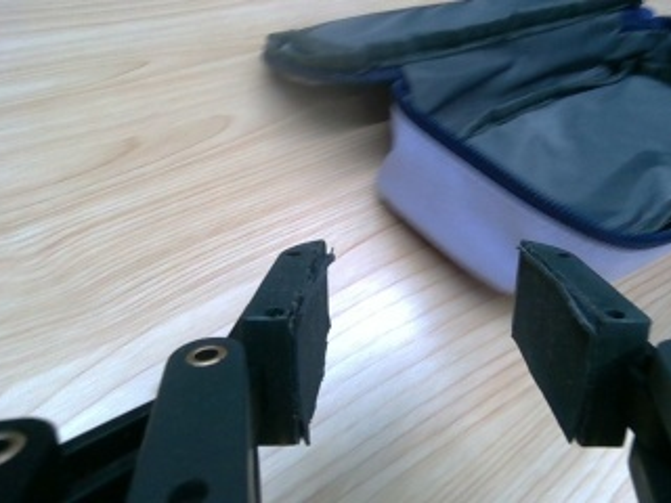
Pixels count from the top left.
- spatial distance the spot at <55, 177> to the pouch near <604, 135>: 10 inches.
- closer: the spot at <252, 325> or the spot at <294, 84>: The spot at <252, 325>.
- sensor-to-pouch near <604, 135> distance: 9 inches.
- the spot at <72, 413> depth: 5 inches.
- the spot at <219, 68>/the spot at <55, 177> farther from lens: The spot at <219, 68>.
